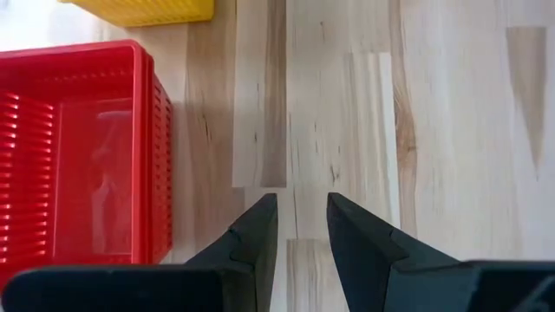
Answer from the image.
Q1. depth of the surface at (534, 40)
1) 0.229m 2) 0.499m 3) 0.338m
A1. 1

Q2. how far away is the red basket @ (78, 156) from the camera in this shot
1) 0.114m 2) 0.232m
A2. 2

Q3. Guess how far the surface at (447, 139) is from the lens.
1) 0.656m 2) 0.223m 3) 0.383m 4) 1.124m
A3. 2

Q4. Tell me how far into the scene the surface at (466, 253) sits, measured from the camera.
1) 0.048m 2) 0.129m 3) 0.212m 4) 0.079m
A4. 3

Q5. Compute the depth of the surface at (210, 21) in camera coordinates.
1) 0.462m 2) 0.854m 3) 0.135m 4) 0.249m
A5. 4

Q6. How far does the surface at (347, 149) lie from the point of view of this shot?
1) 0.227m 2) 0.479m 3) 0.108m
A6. 1

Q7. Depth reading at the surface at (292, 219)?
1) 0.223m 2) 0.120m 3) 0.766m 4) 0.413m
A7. 1

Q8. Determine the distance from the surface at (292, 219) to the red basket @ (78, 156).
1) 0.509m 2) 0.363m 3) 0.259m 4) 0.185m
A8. 4

